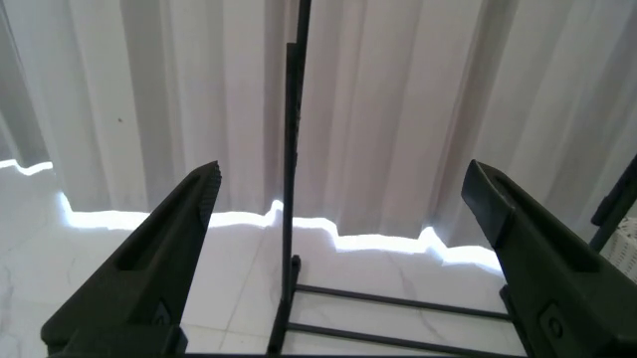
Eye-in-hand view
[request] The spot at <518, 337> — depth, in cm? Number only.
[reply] 94.9
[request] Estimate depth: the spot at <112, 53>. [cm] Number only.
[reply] 101.4
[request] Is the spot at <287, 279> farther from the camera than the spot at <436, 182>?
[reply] no
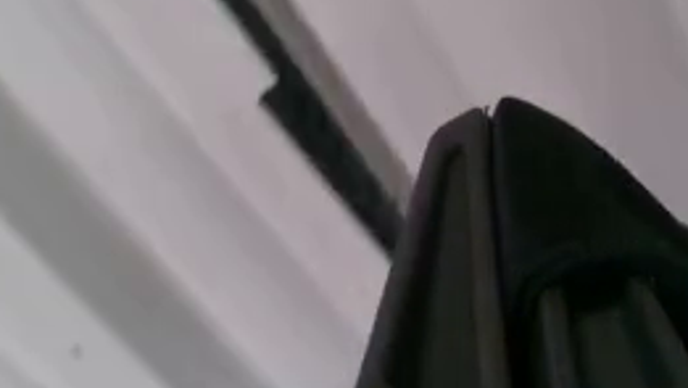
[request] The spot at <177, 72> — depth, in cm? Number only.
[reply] 107.7
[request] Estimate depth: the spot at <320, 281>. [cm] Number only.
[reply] 126.5
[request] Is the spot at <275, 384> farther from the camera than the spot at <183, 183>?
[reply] yes
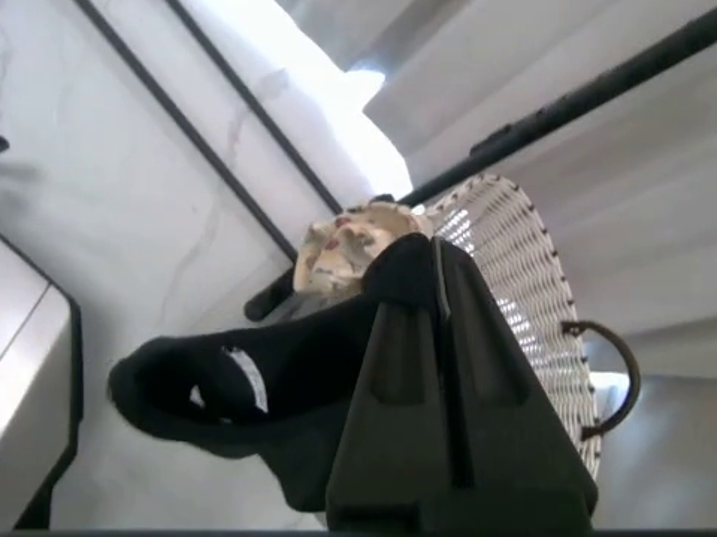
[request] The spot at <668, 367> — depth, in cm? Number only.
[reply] 111.6
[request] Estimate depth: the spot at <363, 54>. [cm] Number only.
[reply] 107.0
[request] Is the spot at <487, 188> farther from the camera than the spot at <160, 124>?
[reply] no
